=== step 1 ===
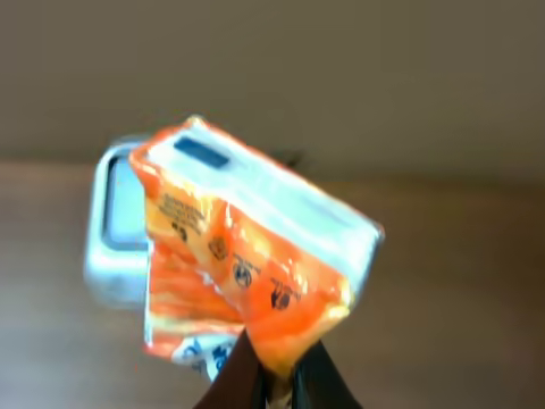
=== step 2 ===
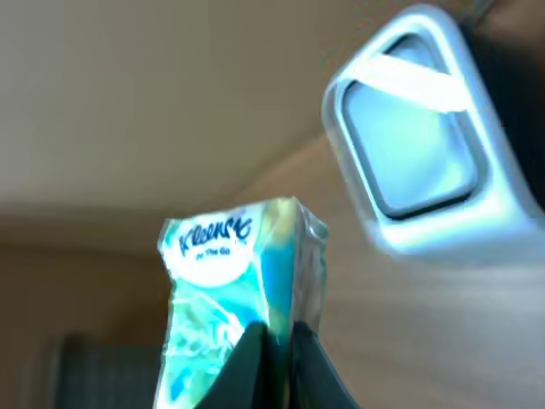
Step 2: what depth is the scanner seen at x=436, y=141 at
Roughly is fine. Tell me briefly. 0.17 m, roughly.
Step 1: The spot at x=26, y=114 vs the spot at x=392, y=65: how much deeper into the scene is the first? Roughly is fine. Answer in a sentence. The gap is 0.07 m.
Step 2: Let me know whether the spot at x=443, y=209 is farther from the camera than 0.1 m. yes
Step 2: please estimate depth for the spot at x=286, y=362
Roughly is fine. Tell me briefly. Looks like 0.08 m.
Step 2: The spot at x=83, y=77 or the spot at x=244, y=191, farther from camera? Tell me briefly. Looks like the spot at x=244, y=191.
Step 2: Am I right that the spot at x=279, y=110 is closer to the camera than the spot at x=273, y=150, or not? yes
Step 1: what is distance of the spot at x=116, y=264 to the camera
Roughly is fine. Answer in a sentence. The spot at x=116, y=264 sits about 0.29 m away.
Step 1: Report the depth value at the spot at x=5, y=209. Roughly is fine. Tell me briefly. 0.38 m, roughly.
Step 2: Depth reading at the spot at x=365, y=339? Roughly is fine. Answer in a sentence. It's about 0.32 m away.
